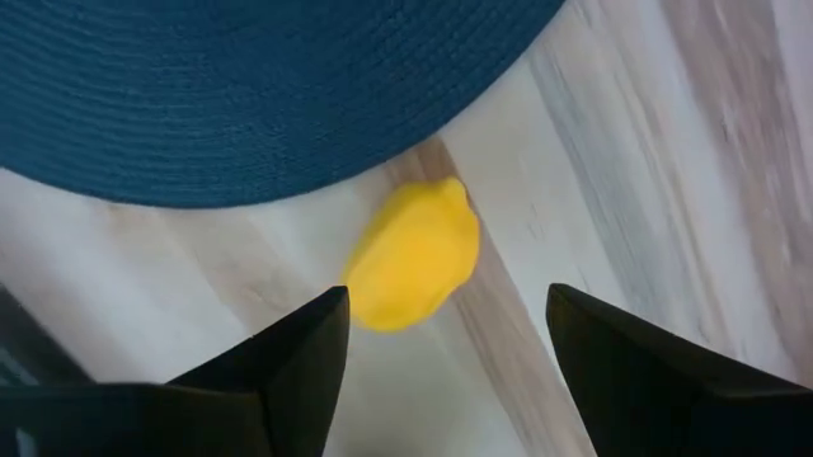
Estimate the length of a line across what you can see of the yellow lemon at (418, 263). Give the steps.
Actual size ≈ 4.2 cm
Edge pixels: (372, 217), (450, 295)
Size in the image = √((450 − 372)² + (295 − 217)²) = 110 px
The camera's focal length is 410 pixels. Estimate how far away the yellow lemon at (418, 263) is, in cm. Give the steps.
Depth = focal length × actual size / size in the image = 410 × 4.2 / 110 = 15.7 cm
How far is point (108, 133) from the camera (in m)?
0.175
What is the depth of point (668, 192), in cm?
17.8
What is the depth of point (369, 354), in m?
0.211
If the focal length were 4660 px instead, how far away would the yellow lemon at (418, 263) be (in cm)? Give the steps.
Depth = focal length × actual size / size in the image = 4660 × 4.2 / 110 = 177.9 cm
